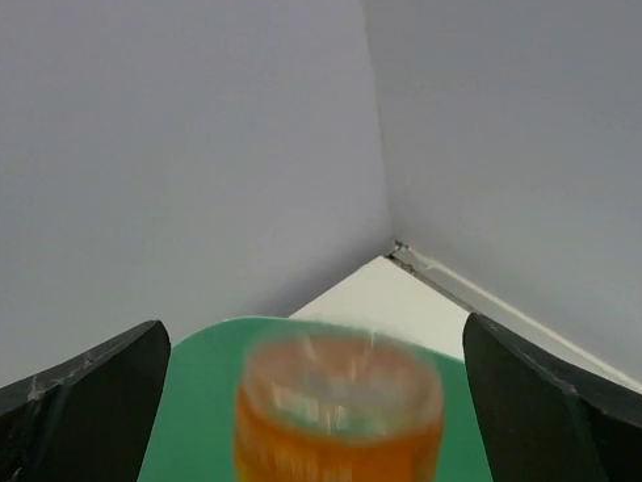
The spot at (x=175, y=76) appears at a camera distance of forty-six centimetres.
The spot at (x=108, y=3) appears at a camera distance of forty centimetres.
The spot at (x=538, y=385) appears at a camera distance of nine centimetres.
